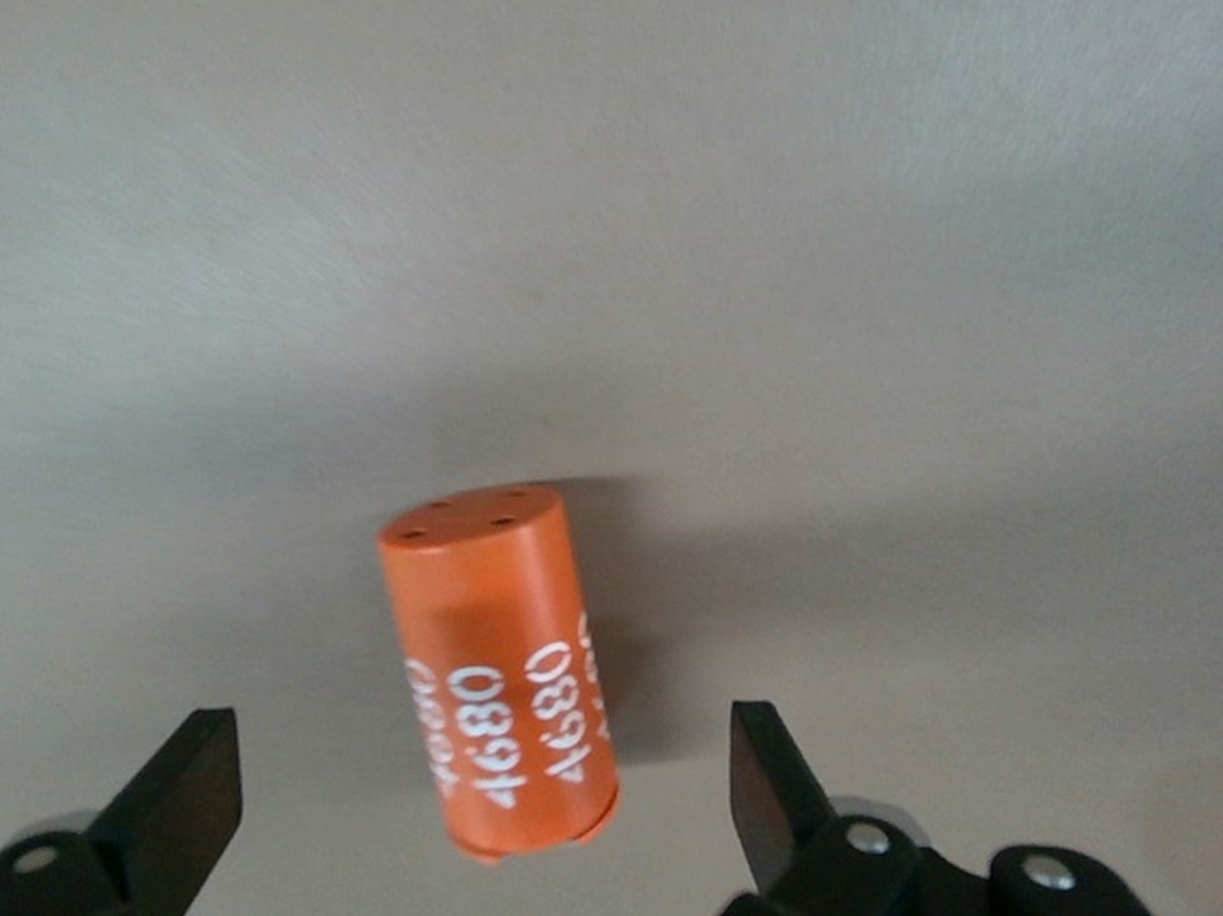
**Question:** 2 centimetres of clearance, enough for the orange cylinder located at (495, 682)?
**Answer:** no

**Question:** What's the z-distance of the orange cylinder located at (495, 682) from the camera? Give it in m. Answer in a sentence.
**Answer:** Measured from the camera, the orange cylinder located at (495, 682) is 0.191 metres away.

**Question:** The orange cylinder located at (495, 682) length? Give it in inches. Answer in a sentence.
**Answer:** The overall length of the orange cylinder located at (495, 682) works out to 3.4 inches.

